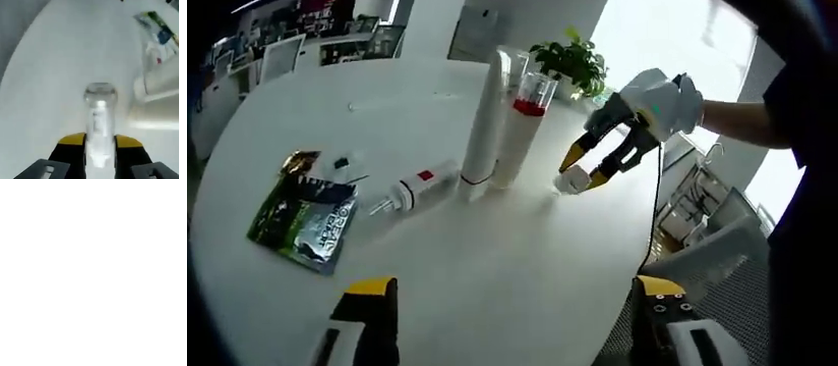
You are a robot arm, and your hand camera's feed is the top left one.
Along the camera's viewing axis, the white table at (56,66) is 7.1 inches out.
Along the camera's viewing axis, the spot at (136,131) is 7.3 inches out.
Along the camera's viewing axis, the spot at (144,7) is 11.3 inches out.
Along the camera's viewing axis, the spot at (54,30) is 7.6 inches out.
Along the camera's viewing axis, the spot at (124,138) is 3.7 inches out.
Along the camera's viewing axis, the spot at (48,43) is 7.3 inches out.
